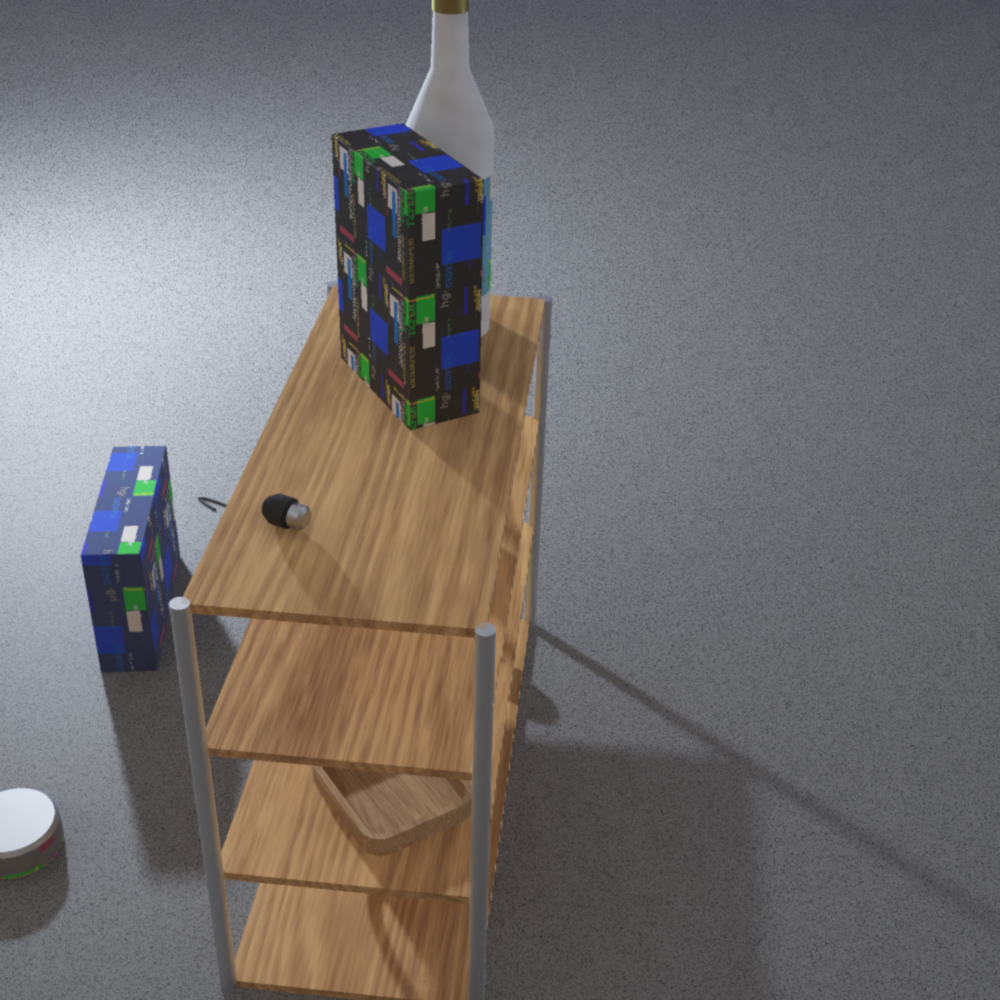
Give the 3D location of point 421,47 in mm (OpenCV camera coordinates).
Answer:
(-194, -1120, 3440)

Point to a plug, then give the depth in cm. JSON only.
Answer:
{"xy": [286, 512], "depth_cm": 99.6}

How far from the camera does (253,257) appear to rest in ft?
7.783

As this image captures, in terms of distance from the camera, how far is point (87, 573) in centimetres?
140.4

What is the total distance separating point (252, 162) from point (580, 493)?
51.44 inches

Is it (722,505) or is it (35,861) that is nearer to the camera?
(35,861)

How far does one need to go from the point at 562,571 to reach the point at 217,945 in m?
0.668

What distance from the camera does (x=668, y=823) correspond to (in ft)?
4.329

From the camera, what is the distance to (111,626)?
144.4cm

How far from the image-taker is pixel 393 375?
112.7 cm

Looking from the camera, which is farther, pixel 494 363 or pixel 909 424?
pixel 909 424

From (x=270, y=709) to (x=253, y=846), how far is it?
0.134 meters

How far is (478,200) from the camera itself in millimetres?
1047

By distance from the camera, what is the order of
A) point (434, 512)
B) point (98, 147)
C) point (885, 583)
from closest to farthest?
1. point (434, 512)
2. point (885, 583)
3. point (98, 147)

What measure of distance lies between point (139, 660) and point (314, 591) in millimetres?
593

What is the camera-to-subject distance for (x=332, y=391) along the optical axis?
117.7cm

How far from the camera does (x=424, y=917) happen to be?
1210mm

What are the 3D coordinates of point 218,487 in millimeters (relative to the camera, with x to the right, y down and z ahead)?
(-360, -16, 1779)
